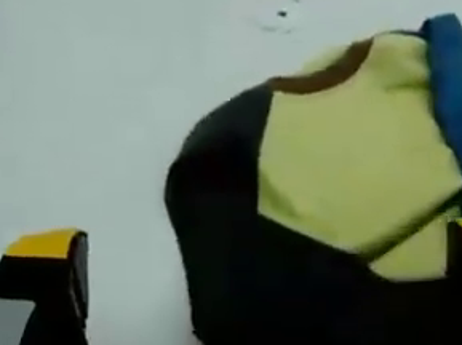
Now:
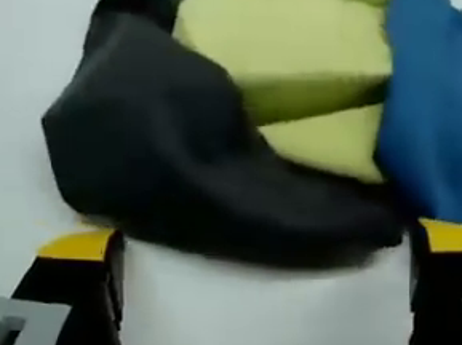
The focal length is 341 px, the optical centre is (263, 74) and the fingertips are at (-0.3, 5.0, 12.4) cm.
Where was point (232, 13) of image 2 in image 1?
[304, 154]
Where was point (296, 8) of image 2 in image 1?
[355, 123]
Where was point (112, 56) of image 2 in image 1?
[229, 253]
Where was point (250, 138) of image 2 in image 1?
[370, 280]
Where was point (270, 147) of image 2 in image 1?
[385, 278]
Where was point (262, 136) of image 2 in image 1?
[377, 273]
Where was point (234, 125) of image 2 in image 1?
[357, 279]
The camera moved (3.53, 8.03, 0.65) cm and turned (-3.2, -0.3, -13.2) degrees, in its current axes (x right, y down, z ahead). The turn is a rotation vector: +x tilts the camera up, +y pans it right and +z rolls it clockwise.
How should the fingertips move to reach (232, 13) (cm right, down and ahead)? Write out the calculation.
In image 1: (304, 154)
Lens distortion: small
Corrected for the turn = (304, 154) rotated by (3.2, 0.3, 13.2) degrees = (288, 142)
Shift in y = 142 - 13 = 129 px
Pixels from centre = 142 - 74 = 68 px
Depth = (focal length * move down - pixels from centre * move ahead) / shift = (341 * 8.03 - 68 * 0.65) / 129 = (2738.23 - 44.2) / 129 = 2694.03 / 129 = 20.9 cm
Right of the camera = (x - centre x) * depth / focal length = (232 - 263) * 20.9 / 341 = -1.9 cm
Down from the camera = (y - centre y) * depth / focal length = (13 - 74) * 20.9 / 341 = -3.7 cm
From the fingertips = (right, down, depth) - fingertips = (-1.9, -3.7, 20.9) - (-0.3, 5.0, 12.4) = (-1.6, -8.7, 8.5) cm
Would the fingertips close on that exact spot? no
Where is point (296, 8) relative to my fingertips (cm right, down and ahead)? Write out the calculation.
In image 1: (355, 123)
Lens distortion: small
Corrected for the turn = (355, 123) rotated by (3.2, 0.3, 13.2) degrees = (345, 124)
Shift in y = 124 - 8 = 116 px
Pixels from centre = 124 - 74 = 50 px
Depth = (focal length * move down - pixels from centre * move ahead) / shift = (341 * 8.03 - 50 * 0.65) / 116 = (2738.23 - 32.5) / 116 = 2705.73 / 116 = 23.3 cm
Right of the camera = (x - centre x) * depth / focal length = (296 - 263) * 23.3 / 341 = 2.3 cm
Down from the camera = (y - centre y) * depth / focal length = (8 - 74) * 23.3 / 341 = -4.5 cm
From the fingertips = (right, down, depth) - fingertips = (2.3, -4.5, 23.3) - (-0.3, 5.0, 12.4) = (2.6, -9.5, 10.9) cm
Would the fingertips close on that exact spot? no
